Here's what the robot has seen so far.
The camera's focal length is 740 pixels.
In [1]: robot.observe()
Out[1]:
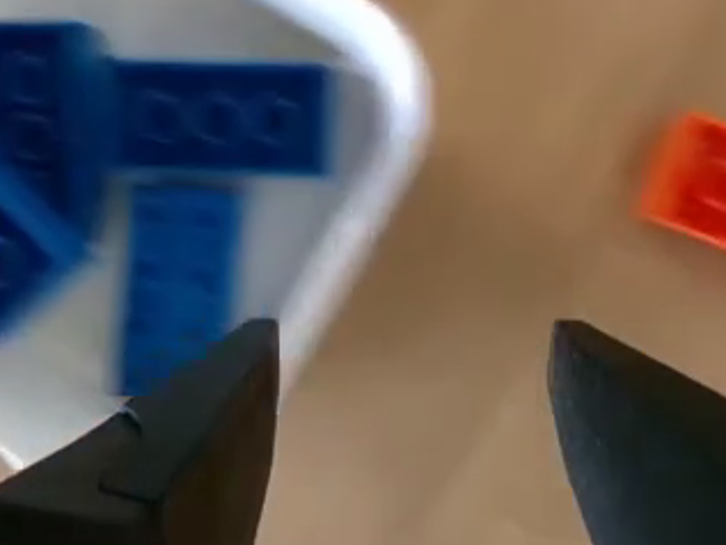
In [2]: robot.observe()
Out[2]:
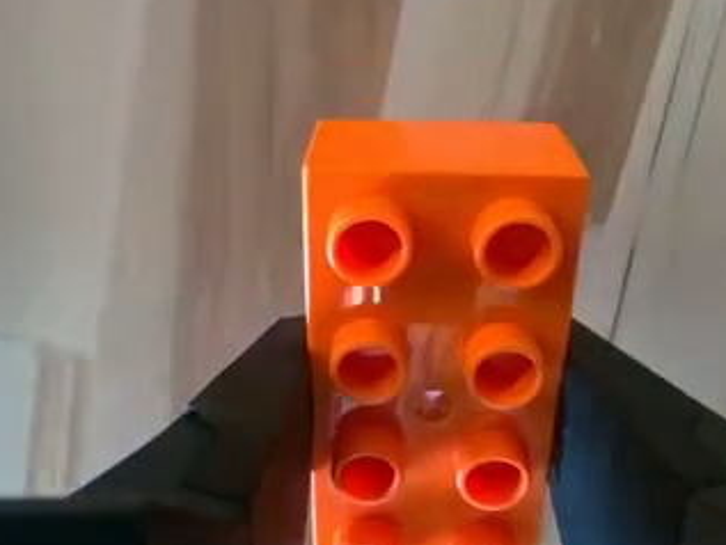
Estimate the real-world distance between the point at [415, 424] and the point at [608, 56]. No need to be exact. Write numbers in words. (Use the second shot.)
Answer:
seven centimetres
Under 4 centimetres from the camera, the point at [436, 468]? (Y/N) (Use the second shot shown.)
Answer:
N
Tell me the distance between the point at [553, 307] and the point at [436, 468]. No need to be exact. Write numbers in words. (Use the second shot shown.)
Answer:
three centimetres
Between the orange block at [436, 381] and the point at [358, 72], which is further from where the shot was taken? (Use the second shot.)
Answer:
the point at [358, 72]
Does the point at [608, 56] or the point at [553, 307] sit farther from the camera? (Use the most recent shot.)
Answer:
the point at [608, 56]
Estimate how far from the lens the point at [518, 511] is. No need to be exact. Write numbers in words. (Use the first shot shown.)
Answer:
twenty-four centimetres
